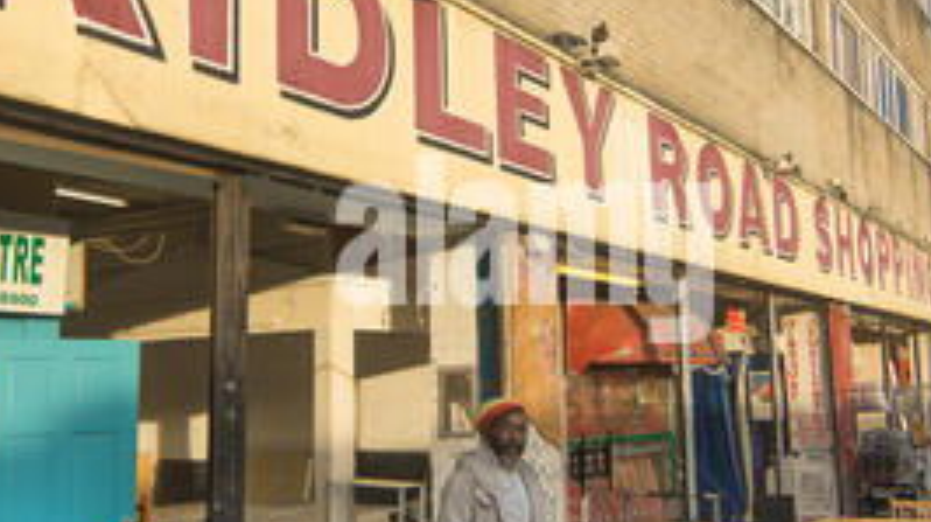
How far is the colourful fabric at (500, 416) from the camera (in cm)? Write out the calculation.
Edge pixels: (475, 427), (523, 404)
True size ~ 26.6 cm
Size in the image = sqrt((523 - 475)**2 + (427 - 404)**2) = 53 px
Focal length ~ 970 px
Depth = focal length * true size / size in the image = 970 * 26.6 / 53 = 486.8 cm
